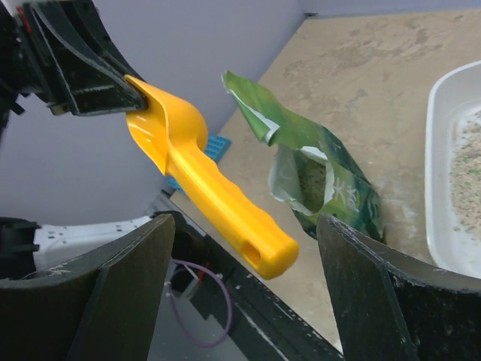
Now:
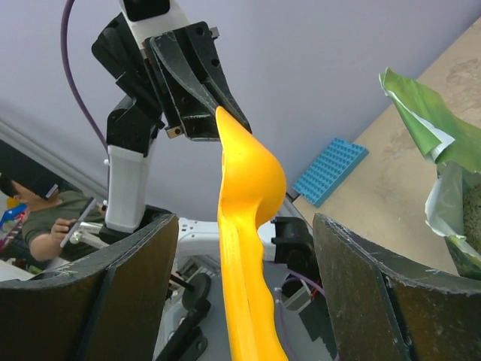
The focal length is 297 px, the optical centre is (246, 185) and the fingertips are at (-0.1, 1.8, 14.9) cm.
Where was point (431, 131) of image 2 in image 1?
[263, 121]
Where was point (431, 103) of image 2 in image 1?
[263, 98]
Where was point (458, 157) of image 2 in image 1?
[284, 139]
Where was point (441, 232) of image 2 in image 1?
[281, 198]
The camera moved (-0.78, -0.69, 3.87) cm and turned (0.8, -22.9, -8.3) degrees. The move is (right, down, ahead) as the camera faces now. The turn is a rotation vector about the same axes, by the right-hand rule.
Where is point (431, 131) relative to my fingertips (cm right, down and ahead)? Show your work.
In image 1: (263, 121)
Lens distortion: small, but the point shifts too little to triangulate reliably
Depth by eye ≈ 25.7 cm
Right of the camera ≈ 16.3 cm
Down from the camera ≈ -4.7 cm
Offset = (right, down, depth) − fingertips = (16.3, -4.7, 25.7) − (-0.1, 1.8, 14.9) = (16.4, -6.5, 10.8) cm
Between the fingers? no
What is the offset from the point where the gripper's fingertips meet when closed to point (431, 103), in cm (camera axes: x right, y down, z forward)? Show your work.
In image 1: (263, 98)
Lens distortion: small, but the point shifts too little to triangulate reliably
Depth by eye ≈ 30.0 cm
Right of the camera ≈ 19.0 cm
Down from the camera ≈ -8.4 cm
Offset = (right, down, depth) − fingertips = (19.0, -8.4, 30.0) − (-0.1, 1.8, 14.9) = (19.1, -10.2, 15.1) cm
Between the fingers? no
